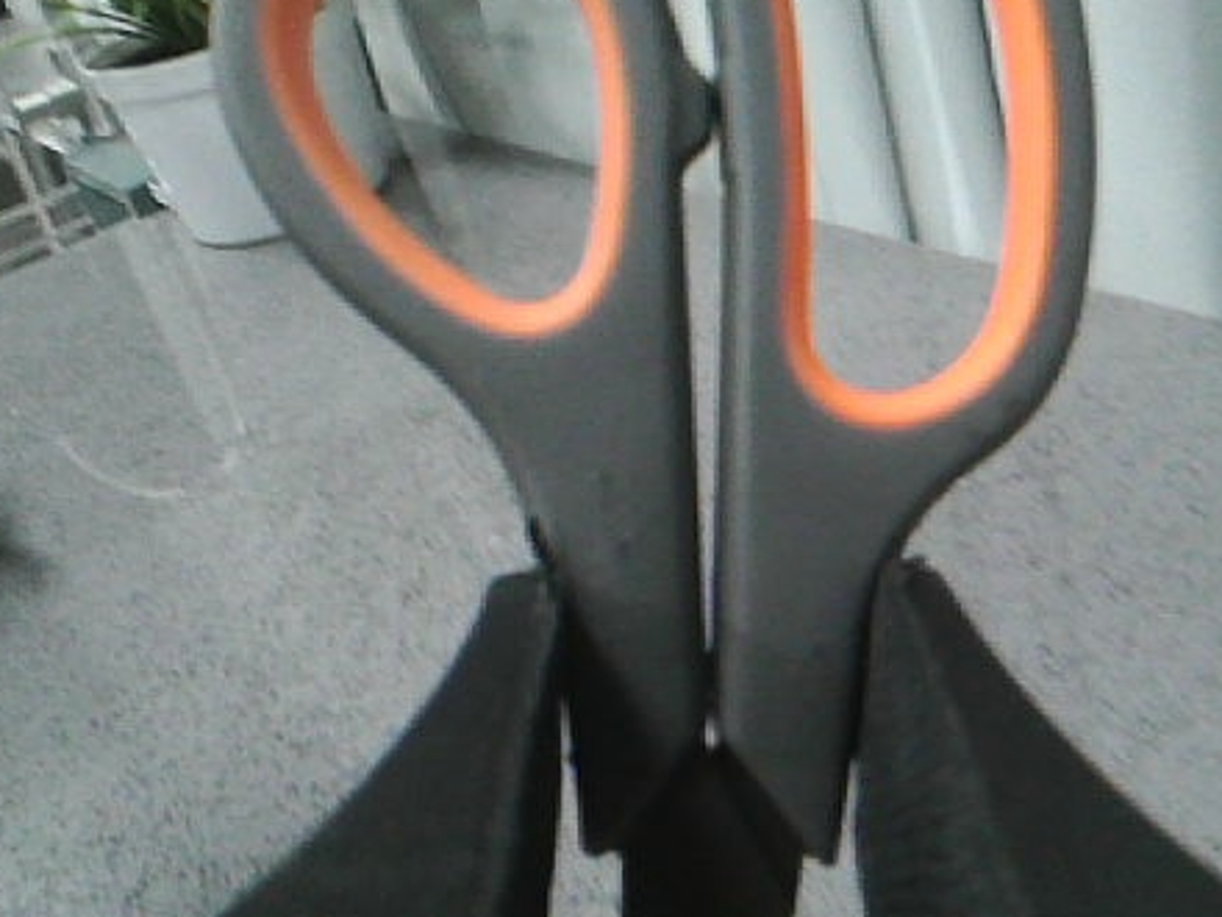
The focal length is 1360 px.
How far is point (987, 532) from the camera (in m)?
0.47
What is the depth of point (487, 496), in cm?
56.3
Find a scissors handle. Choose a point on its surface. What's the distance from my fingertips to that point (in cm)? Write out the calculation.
Where the fingertips would meet: pixel (732, 677), depth ≈ 11.7 cm
Scissors handle: pixel (834, 462), depth ≈ 12.2 cm
Forward = object depth − fingertip depth = 12.2 − 11.7 = 0.5 cm
Right of the fingertips ≈ 0.9 cm
Down from the fingertips ≈ -1.8 cm
Distance = √(forward² + right² + down²) = √(0.5² + 0.9² + (-1.8)²) = 2.1 cm
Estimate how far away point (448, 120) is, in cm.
101.7
